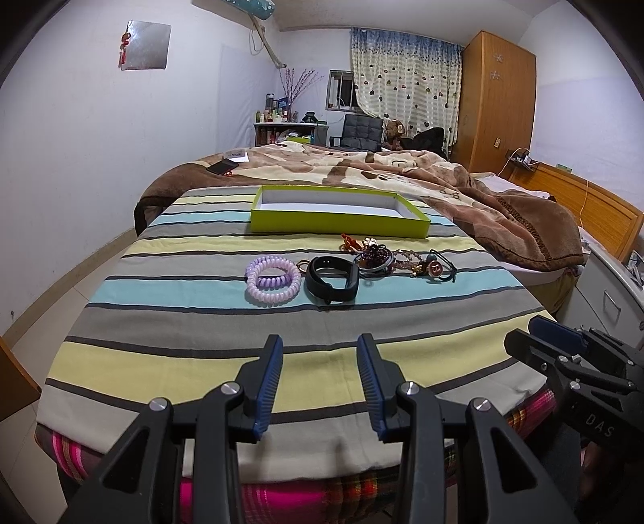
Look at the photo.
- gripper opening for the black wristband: 51 mm.
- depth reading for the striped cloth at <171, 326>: 184 mm.
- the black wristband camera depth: 230 mm.
